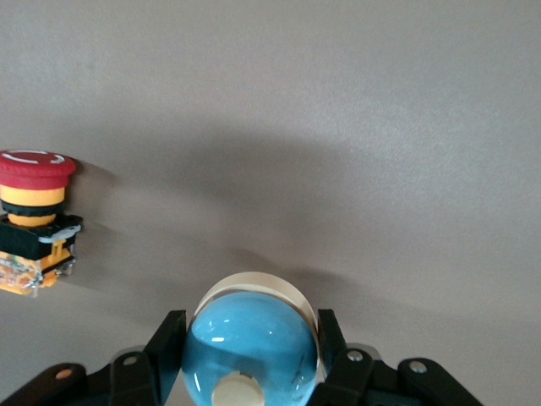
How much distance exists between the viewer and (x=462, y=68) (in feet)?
0.536

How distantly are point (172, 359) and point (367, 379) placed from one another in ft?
0.254

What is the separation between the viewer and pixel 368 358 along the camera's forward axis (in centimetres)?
11.1

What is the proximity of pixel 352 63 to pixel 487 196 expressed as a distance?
0.329ft

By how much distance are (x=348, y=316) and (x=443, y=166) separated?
10.0 cm

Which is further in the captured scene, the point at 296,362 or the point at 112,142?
the point at 112,142

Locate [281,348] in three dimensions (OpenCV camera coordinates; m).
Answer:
(0.004, 0.056, 0.127)

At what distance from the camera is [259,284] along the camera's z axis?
14.8 cm

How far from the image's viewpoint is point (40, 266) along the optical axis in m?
0.180

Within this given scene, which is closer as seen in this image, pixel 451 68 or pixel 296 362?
pixel 296 362

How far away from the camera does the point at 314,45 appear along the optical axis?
169 mm

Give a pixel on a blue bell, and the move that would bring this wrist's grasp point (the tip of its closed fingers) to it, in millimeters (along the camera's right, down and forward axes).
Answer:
[251, 342], offset (3, -7, -38)

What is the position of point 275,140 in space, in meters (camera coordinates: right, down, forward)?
(0.002, -0.035, 0.180)

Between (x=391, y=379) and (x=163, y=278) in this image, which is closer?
(x=391, y=379)

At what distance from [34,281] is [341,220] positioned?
17.6cm

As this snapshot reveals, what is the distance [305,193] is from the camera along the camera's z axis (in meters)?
0.183

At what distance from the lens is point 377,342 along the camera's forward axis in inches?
7.61

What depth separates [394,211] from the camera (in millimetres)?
179
